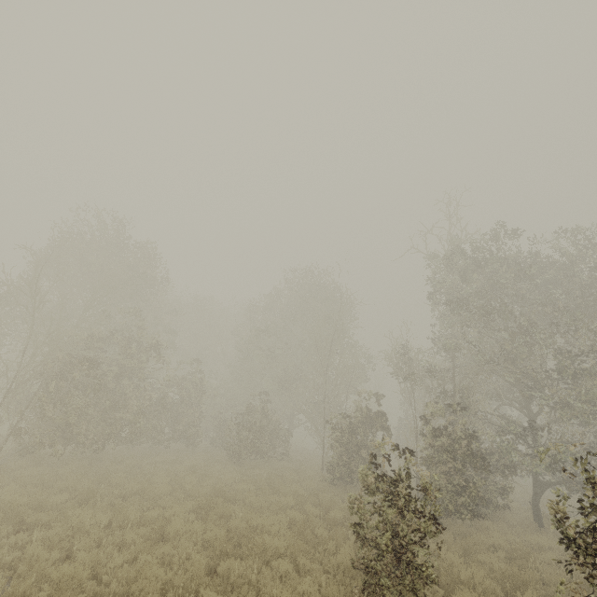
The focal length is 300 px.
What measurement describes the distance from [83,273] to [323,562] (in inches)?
844

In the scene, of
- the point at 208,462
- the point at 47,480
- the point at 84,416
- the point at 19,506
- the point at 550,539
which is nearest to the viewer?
the point at 19,506

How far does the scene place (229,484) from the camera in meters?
13.5

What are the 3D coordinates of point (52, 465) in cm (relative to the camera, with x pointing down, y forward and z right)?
(726, 1302, -1072)

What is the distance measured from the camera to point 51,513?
793cm

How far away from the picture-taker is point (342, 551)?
7645mm

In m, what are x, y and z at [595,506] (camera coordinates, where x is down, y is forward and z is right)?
(2.78, 3.99, 3.97)

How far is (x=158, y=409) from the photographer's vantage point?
17906 mm

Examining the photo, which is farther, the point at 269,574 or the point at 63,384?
the point at 63,384

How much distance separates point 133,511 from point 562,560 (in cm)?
1362

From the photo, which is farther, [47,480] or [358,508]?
[47,480]

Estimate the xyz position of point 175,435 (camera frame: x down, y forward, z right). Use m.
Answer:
(8.83, 19.28, -7.92)

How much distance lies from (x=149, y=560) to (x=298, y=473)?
12.5m

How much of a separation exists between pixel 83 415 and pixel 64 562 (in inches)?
372

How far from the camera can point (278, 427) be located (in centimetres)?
2259

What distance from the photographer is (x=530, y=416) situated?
49.1 ft

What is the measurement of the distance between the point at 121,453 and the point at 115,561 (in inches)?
485

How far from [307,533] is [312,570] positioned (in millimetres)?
1687

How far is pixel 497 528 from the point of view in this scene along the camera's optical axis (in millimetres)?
12211

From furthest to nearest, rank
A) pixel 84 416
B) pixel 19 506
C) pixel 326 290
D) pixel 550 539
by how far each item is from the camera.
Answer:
1. pixel 326 290
2. pixel 84 416
3. pixel 550 539
4. pixel 19 506

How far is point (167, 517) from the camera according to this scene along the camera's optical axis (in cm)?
877

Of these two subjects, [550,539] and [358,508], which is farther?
[550,539]

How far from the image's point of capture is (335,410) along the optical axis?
71.4 ft
